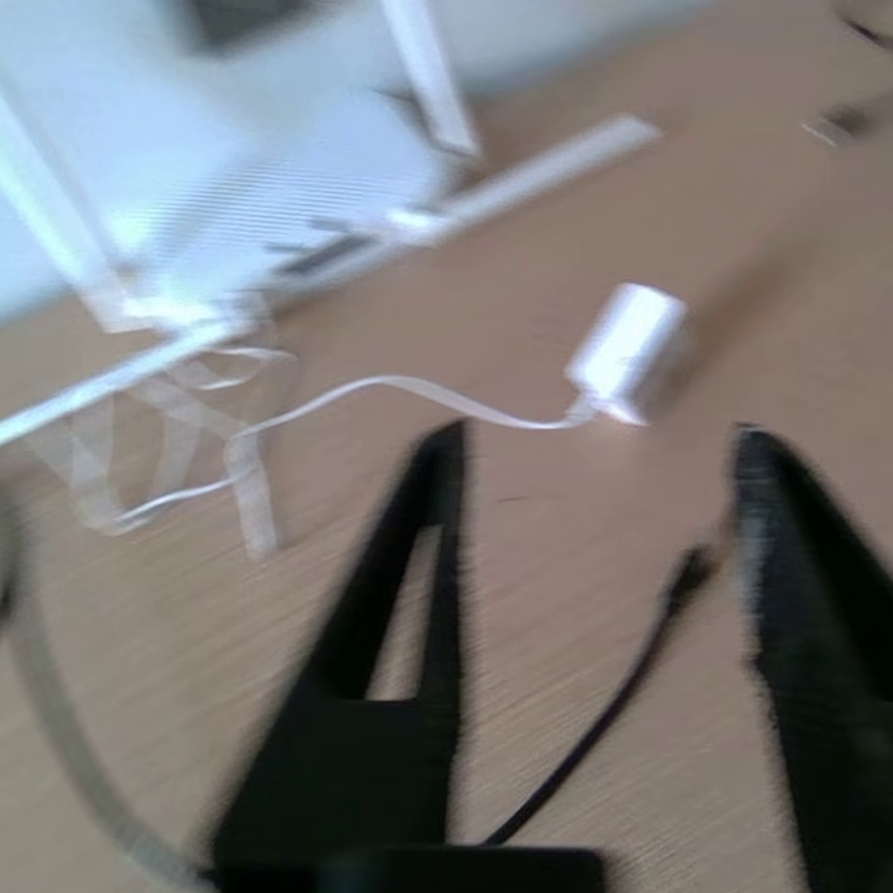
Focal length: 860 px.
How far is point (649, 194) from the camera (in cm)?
51.4
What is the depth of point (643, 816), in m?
0.342
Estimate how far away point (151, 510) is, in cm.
46.1
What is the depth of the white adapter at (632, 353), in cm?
40.1
